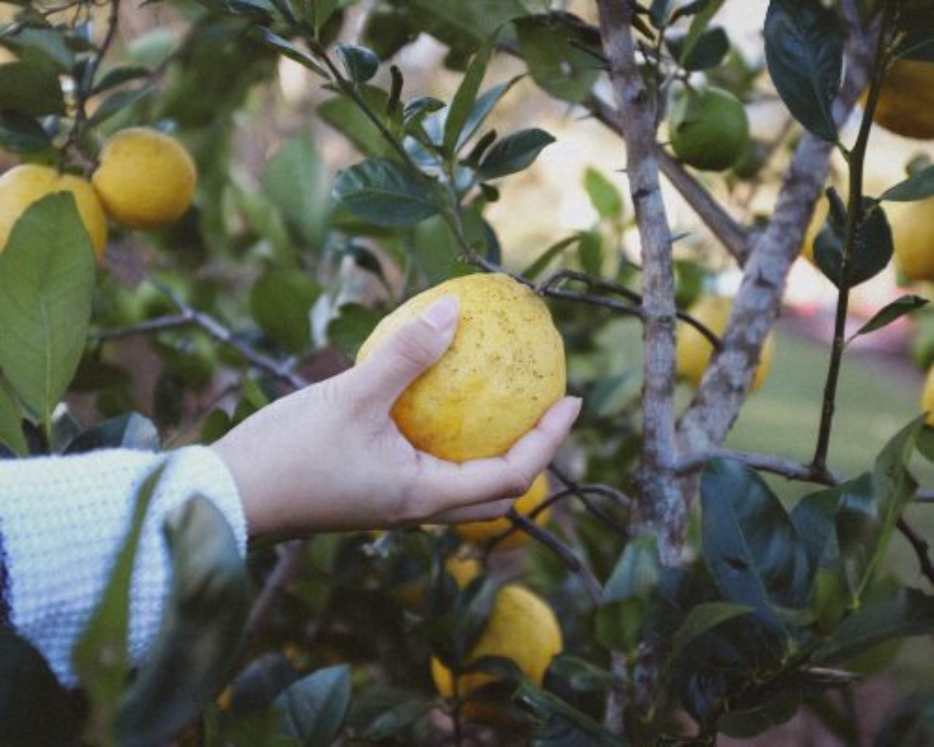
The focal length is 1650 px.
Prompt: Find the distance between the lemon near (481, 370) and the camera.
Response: around 70.8 centimeters

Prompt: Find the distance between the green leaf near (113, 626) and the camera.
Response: around 51.6 centimeters

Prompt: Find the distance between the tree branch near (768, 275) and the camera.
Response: around 84.2 centimeters

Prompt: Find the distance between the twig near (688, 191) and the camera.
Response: around 89.5 centimeters

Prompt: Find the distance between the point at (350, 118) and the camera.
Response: around 92.0 centimeters

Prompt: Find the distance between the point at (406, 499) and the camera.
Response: around 70.6 centimeters

